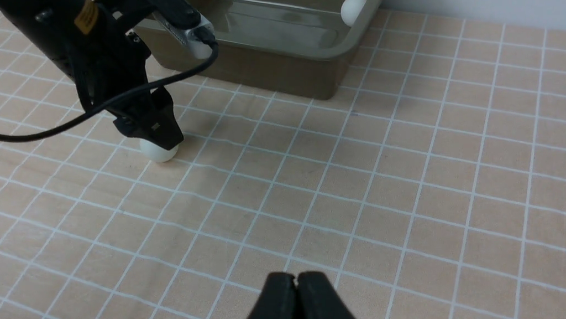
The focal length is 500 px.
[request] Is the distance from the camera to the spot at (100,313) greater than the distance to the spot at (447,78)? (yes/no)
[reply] No.
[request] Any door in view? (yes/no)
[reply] No.
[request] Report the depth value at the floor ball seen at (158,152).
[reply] Approximately 531mm.
